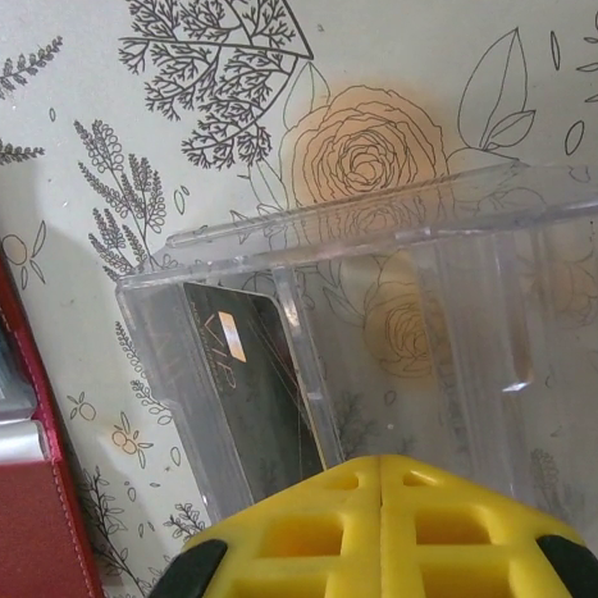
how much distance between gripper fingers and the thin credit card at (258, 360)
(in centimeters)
4.6 cm
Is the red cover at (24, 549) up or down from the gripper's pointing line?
down
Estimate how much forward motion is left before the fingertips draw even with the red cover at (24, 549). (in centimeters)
4.3 cm
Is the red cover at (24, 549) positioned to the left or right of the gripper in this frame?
left
